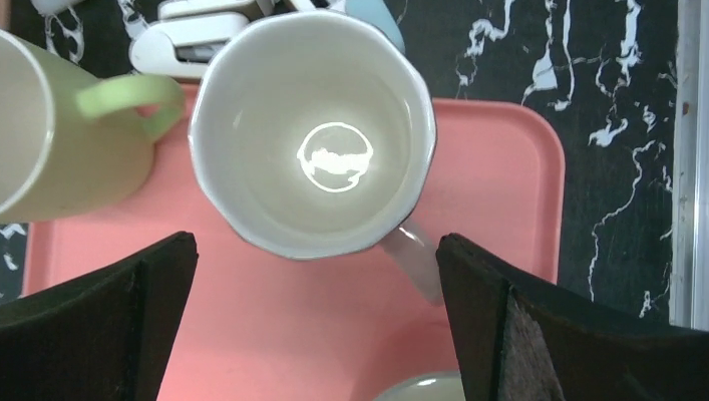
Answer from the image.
The distance from the camera to the surface at (408,293) comes out to 25.2 cm.
From the surface at (408,293) to the surface at (256,45) it is 16.8 cm.
Of the two, the surface at (256,45) and the surface at (676,60), the one nearest the camera is the surface at (256,45).
The direct distance between the surface at (676,60) and the surface at (178,125) works out to 29.1 cm.
The estimated distance from the surface at (624,17) to the surface at (16,4) is 37.7 cm.
